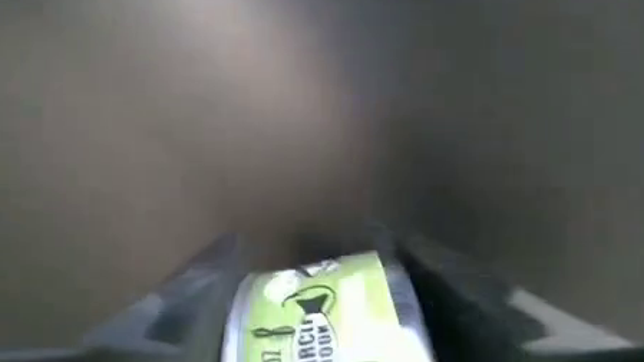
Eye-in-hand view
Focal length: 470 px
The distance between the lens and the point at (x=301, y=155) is 14 cm.
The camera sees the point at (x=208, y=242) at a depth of 15 cm.
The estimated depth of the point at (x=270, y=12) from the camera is 14 cm.
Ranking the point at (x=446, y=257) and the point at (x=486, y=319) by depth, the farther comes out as the point at (x=446, y=257).
